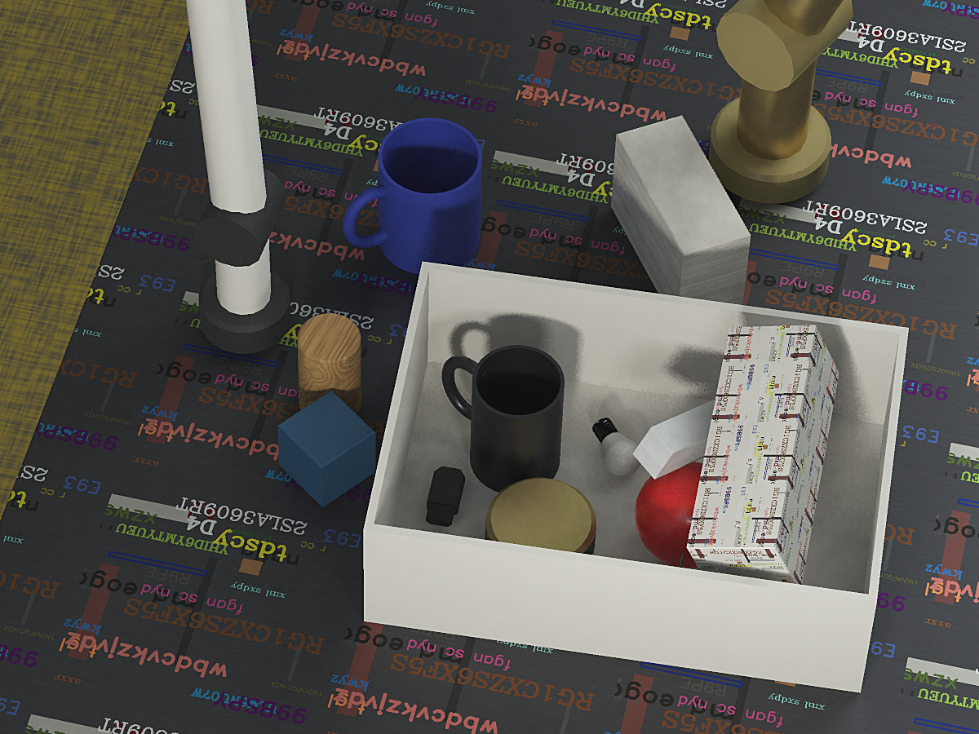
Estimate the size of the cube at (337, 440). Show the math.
True size ~ 7.6 cm
Edges: (288, 474), (365, 422)
Size in the image = sqrt((365 - 288)**2 + (474 - 422)**2) = 93 px
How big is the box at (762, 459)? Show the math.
True size ~ 20.1 cm
Edges: (742, 576), (786, 325)
Size in the image = sqrt((786 - 742)**2 + (576 - 325)**2) = 255 px
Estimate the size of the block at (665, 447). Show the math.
True size ~ 6.0 cm
Edges: (638, 460), (709, 427)
Size in the image = sqrt((709 - 638)**2 + (460 - 427)**2) = 78 px
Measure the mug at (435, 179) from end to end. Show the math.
True size ~ 12.7 cm
Edges: (394, 264), (462, 126)
Size in the image = sqrt((462 - 394)**2 + (264 - 126)**2) = 154 px
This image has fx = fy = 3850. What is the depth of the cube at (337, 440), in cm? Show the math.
Depth = focal length * true size / size in the image = 3850 * 7.6 / 93 = 314.6 cm
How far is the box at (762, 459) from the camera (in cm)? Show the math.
Depth = focal length * true size / size in the image = 3850 * 20.1 / 255 = 303.5 cm
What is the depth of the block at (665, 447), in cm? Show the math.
Depth = focal length * true size / size in the image = 3850 * 6.0 / 78 = 296.2 cm
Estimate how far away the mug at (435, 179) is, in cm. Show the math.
Depth = focal length * true size / size in the image = 3850 * 12.7 / 154 = 317.5 cm
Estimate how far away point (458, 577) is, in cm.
286.5
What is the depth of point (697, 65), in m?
3.289
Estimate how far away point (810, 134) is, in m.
3.197
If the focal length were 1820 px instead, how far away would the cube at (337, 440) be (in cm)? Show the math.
Depth = focal length * true size / size in the image = 1820 * 7.6 / 93 = 148.7 cm
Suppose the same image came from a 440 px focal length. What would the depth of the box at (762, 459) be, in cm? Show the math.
Depth = focal length * true size / size in the image = 440 * 20.1 / 255 = 34.7 cm
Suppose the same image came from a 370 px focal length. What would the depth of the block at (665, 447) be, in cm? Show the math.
Depth = focal length * true size / size in the image = 370 * 6.0 / 78 = 28.5 cm
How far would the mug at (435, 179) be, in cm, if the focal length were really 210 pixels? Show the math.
Depth = focal length * true size / size in the image = 210 * 12.7 / 154 = 17.3 cm
